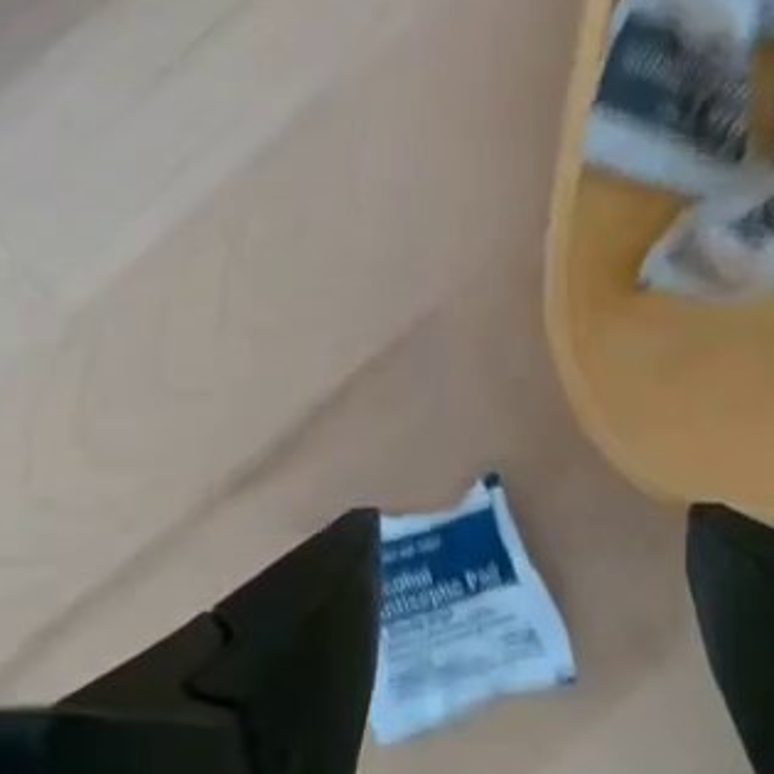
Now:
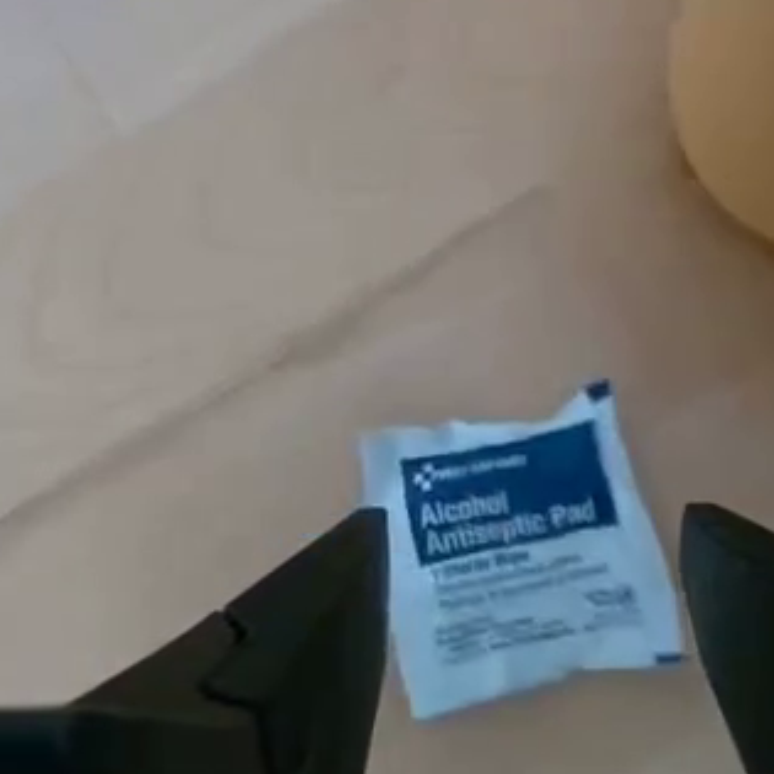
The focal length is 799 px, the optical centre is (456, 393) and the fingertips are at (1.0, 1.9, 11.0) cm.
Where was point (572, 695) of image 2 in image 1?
[493, 715]
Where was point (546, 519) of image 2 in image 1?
[463, 583]
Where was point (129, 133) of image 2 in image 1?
[76, 310]
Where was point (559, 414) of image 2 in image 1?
[463, 502]
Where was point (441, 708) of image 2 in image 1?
[397, 735]
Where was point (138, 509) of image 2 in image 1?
[141, 617]
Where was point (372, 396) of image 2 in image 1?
[314, 503]
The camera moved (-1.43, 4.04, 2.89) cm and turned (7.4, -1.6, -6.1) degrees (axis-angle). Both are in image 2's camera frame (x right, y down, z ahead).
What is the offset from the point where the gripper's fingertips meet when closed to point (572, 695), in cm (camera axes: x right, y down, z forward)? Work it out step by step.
Same point in image 1: (493, 715)
Lens distortion: small
Without the rotation = (493, 715) rotated by (-7.4, 1.6, 6.1) degrees = (476, 846)
Shift in y = 846 - 695 = 151 px
Pixels from centre = 846 - 393 = 453 px
Depth = (focal length · move down - pixels from centre · move ahead) / shift = (799 · 4.04 - 453 · 2.89) / 151 = (3227.96 - 1309.17) / 151 = 1918.79 / 151 = 12.7 cm
Right of the camera = (x - centre x) · depth / focal length = (572 - 456) · 12.7 / 799 = 1.8 cm
Down from the camera = (y - centre y) · depth / focal length = (695 - 393) · 12.7 / 799 = 4.8 cm
From the fingertips = (right, down, depth) - fingertips = (1.8, 4.8, 12.7) - (1.0, 1.9, 11.0) = (0.8, 2.9, 1.7) cm
Between the fingers? no
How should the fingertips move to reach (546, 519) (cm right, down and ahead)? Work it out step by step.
Same point in image 1: (463, 583)
Lens distortion: small
Without the rotation = (463, 583) rotated by (-7.4, 1.6, 6.1) degrees = (459, 697)
Shift in y = 697 - 519 = 178 px
Pixels from centre = 697 - 393 = 304 px
Depth = (focal length · move down - pixels from centre · move ahead) / shift = (799 · 4.04 - 304 · 2.89) / 178 = (3227.96 - 878.56) / 178 = 2349.4 / 178 = 13.2 cm
Right of the camera = (x - centre x) · depth / focal length = (546 - 456) · 13.2 / 799 = 1.5 cm
Down from the camera = (y - centre y) · depth / focal length = (519 - 393) · 13.2 / 799 = 2.1 cm
From the fingertips = (right, down, depth) - fingertips = (1.5, 2.1, 13.2) - (1.0, 1.9, 11.0) = (0.5, 0.2, 2.2) cm
Between the fingers? no
